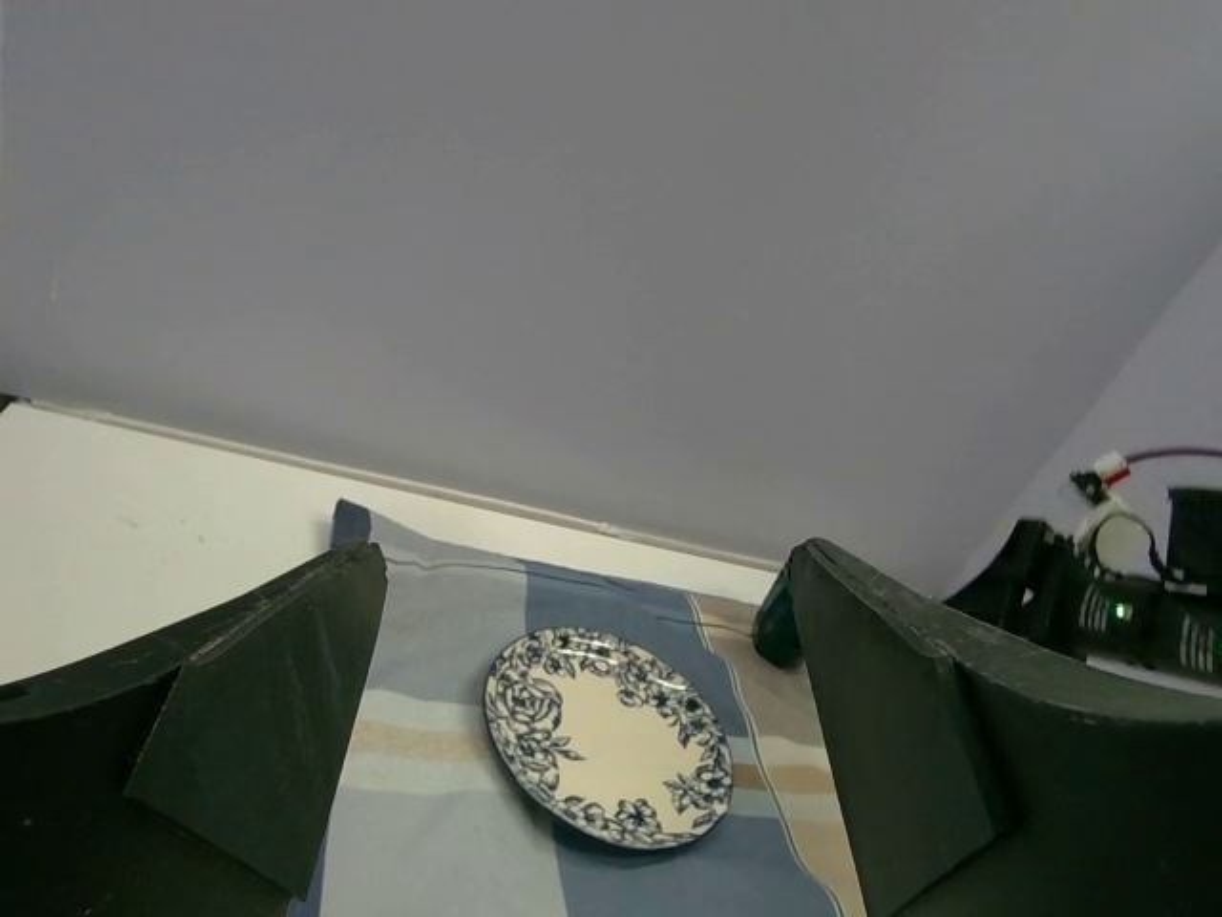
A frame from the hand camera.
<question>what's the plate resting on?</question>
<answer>the plate is on a striped cloth.</answer>
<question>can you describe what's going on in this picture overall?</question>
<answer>a dark two-fingered gripper reaches in from both sides over a white table set against a plain grey wall. between the fingers there's a plate with a floral rim on a striped cloth, and a dark green object is partly hidden behind the right finger. part of another black machine with cables shows at the right edge.</answer>
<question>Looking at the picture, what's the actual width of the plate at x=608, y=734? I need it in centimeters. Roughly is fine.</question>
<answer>About 21 cm</answer>
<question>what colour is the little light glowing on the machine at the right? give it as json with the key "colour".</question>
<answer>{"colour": "green"}</answer>
